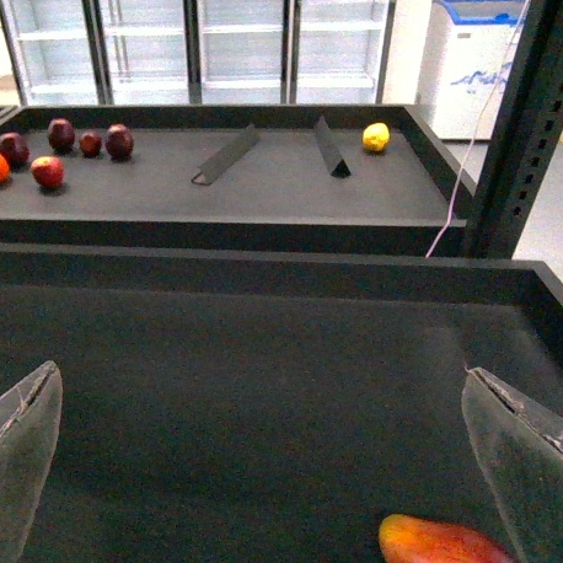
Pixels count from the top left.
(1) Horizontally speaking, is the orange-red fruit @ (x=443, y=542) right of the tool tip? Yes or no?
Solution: yes
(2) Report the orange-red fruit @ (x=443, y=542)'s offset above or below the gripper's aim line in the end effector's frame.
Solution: The up/down offset of the orange-red fruit @ (x=443, y=542) from the tool axis, in the gripper's frame, is 35.2 cm down.
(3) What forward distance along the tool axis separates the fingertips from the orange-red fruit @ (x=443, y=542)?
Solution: Depth-wise, along the approach, the orange-red fruit @ (x=443, y=542) lies in front of the fingers by 17.7 cm.
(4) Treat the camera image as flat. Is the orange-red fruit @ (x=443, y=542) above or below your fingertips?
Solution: The orange-red fruit @ (x=443, y=542) appears below the fingertips in the camera image.
